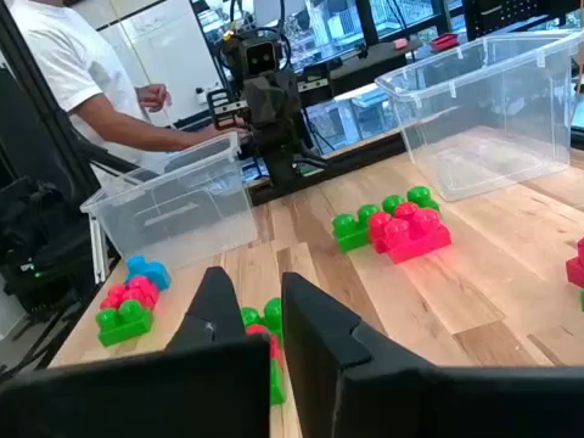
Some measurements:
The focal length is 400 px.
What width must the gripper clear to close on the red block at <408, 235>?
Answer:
7.5 centimeters.
